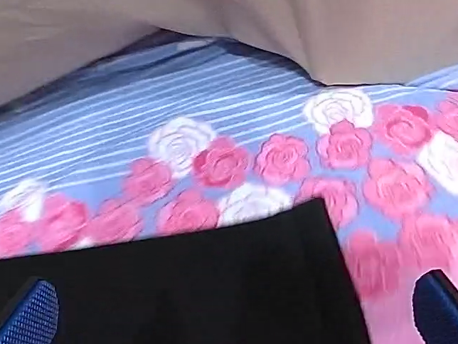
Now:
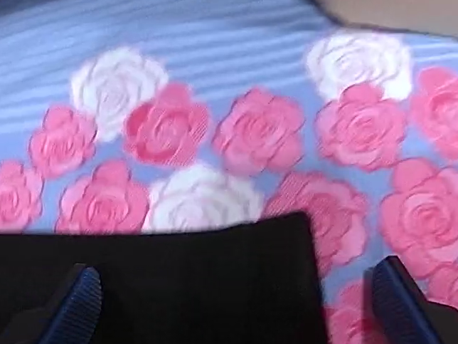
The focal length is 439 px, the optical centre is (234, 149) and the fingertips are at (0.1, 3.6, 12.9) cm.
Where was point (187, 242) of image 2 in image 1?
[245, 228]
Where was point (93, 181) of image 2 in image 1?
[177, 204]
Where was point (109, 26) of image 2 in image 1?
[166, 102]
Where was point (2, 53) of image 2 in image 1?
[83, 127]
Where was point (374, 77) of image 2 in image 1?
[348, 115]
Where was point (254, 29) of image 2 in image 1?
[268, 96]
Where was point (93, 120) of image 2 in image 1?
[168, 166]
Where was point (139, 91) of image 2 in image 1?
[197, 144]
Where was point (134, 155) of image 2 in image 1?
[202, 184]
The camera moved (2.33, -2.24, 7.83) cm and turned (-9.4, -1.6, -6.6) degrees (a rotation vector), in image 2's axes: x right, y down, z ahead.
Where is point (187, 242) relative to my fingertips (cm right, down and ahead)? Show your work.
Match in image 1: (245, 228)
Lens distortion: small
Without the rotation = (245, 228) rotated by (9.4, 1.6, 6.6) degrees = (252, 157)
Shift in y = 157 - 242 = -85 px
Pixels from centre = 157 - 149 = 8 px
Depth = (focal length · move down - pixels from centre · move ahead) / shift = (439 · (-2.24) - 8 · 7.83) / (-85) = (-983.36 - 62.64) / (-85) = -1046 / (-85) = 12.3 cm
Right of the camera = (x - centre x) · depth / focal length = (187 - 234) · 12.3 / 439 = -1.3 cm
Down from the camera = (y - centre y) · depth / focal length = (242 - 149) · 12.3 / 439 = 2.6 cm
Offset = (right, down, depth) - fingertips = (-1.3, 2.6, 12.3) - (0.1, 3.6, 12.9) = (-1.4, -1.0, -0.6) cm
Would the fingertips close on that exact spot? maybe
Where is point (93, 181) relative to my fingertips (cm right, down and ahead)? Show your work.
Match in image 1: (177, 204)
Lens distortion: small
Without the rotation = (177, 204) rotated by (9.4, 1.6, 6.6) degrees = (188, 126)
Shift in x = 188 - 93 = 95 px
Pixels from centre = 188 - 234 = -46 px
Depth = (focal length · move right - pixels from centre · move ahead) / shift = (439 · 2.33 - (-46) · 7.83) / 95 = (1022.87 - (-360.18)) / 95 = 1383.05 / 95 = 14.6 cm
Right of the camera ≈ -4.8 cm
Down from the camera ≈ 1.1 cm
Offset = (right, down, depth) - fingertips = (-4.8, 1.1, 14.6) - (0.1, 3.6, 12.9) = (-4.9, -2.5, 1.7) cm
Would the fingertips close on that exact spot? no
